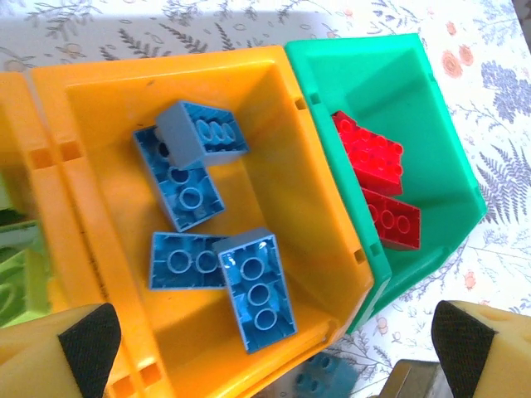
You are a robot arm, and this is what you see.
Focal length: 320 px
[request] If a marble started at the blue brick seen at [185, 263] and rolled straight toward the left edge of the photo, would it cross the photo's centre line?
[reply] no
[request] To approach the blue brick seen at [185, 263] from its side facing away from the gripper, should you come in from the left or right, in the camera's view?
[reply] left
